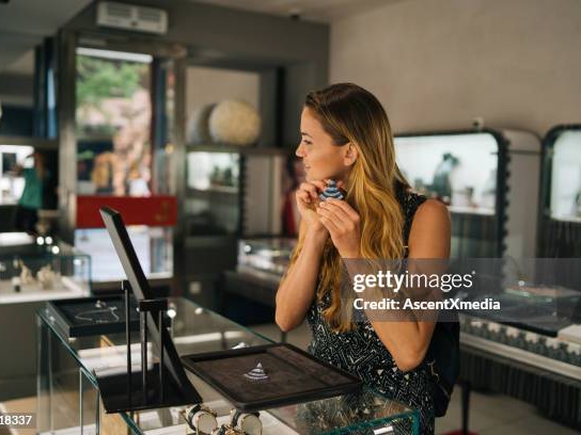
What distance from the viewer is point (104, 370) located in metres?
1.52

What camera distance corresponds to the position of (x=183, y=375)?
1345 millimetres

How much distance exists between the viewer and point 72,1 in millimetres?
3857

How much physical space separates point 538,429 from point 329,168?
9.79ft

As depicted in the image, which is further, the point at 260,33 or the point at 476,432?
the point at 260,33

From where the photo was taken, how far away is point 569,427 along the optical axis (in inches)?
150

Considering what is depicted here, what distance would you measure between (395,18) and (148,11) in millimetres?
2009

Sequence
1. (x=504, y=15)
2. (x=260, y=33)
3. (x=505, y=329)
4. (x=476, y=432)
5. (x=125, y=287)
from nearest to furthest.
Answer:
1. (x=125, y=287)
2. (x=505, y=329)
3. (x=476, y=432)
4. (x=504, y=15)
5. (x=260, y=33)

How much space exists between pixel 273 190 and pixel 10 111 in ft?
7.95

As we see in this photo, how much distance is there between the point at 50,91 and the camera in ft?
16.5

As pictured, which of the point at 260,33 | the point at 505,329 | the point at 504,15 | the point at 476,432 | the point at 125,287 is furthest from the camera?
the point at 260,33

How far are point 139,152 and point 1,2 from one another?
182cm

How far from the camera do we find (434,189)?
14.8 ft

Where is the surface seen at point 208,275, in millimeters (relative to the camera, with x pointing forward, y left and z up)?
(5701, 748, -533)

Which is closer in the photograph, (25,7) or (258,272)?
(25,7)

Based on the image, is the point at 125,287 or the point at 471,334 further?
the point at 471,334

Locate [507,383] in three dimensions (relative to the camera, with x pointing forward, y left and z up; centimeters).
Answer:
(282, -98, -75)

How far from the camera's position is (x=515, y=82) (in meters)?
4.30

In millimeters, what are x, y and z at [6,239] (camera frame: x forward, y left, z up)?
(3574, 1634, -126)

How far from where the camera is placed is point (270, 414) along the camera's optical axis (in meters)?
1.26

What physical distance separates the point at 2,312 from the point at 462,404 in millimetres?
2410

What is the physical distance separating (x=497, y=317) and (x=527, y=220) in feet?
4.63

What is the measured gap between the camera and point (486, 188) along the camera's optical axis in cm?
416
